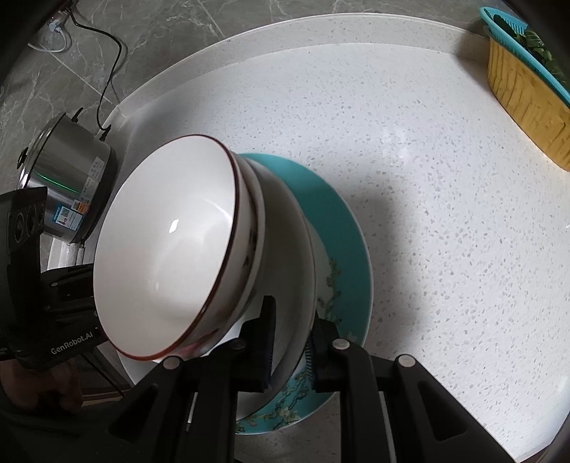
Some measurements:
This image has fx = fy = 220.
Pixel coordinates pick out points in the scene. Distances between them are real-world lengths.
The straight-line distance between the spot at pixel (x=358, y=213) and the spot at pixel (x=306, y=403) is 5 inches.
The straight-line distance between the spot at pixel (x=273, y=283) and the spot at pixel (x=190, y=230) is 4 inches.
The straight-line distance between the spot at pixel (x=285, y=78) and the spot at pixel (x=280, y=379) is 14 inches.
